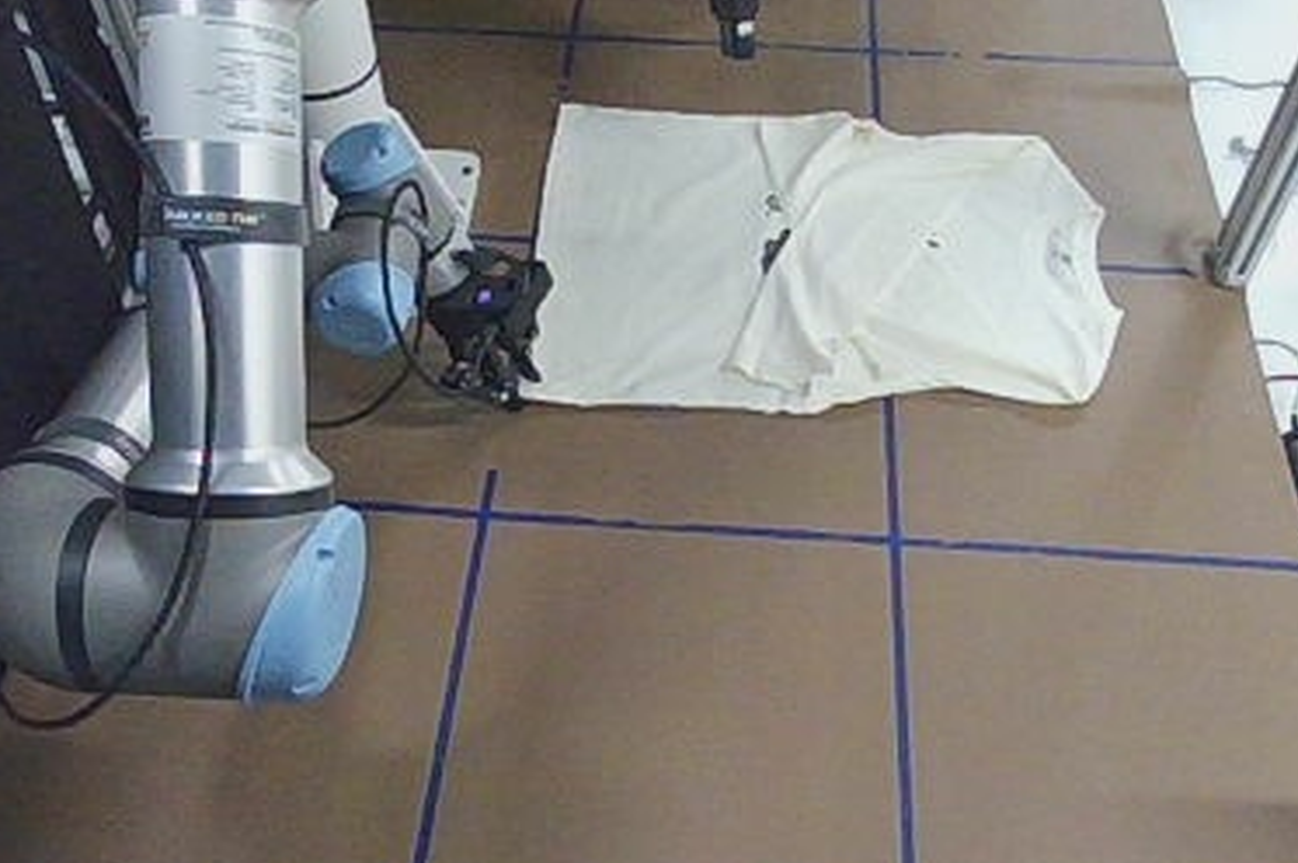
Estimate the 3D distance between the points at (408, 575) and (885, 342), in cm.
56.6
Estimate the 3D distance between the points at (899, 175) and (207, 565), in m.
1.103
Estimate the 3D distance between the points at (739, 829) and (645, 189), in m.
0.815
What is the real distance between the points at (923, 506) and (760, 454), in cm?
17.1
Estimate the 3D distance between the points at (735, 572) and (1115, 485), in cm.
39.7
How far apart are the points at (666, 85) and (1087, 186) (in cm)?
53.9
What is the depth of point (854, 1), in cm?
176.8
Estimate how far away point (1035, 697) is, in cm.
114.0
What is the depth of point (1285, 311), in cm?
156.8
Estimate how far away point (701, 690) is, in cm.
114.2
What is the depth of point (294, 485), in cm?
71.5
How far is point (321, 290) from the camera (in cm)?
101.8
